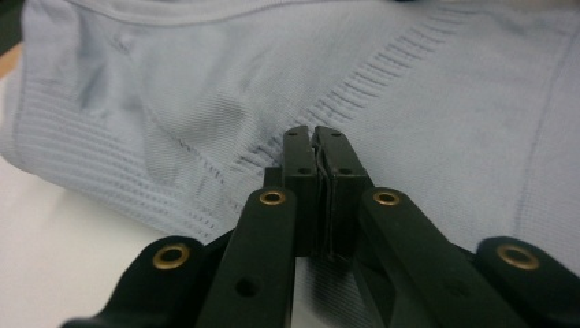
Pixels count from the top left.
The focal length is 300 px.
Do you have the ribbed fabric in sight? Yes or no?
=> Yes.
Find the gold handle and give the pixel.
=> Not in this picture.
